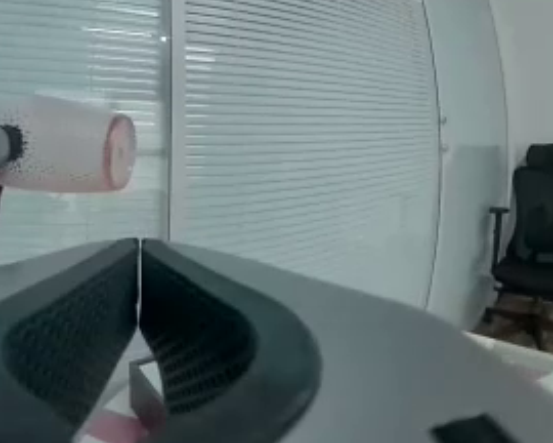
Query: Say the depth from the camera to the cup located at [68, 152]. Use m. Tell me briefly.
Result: Depth: 0.157 m.
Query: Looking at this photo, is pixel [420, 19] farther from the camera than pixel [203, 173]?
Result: Yes
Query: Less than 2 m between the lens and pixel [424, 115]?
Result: Yes
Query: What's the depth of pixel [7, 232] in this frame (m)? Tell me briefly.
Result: Its depth is about 0.434 m.
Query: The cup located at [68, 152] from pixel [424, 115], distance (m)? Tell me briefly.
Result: Looks like 1.267 m.
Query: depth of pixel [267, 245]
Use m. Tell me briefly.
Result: The depth is 0.795 m.
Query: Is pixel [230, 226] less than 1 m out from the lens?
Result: Yes
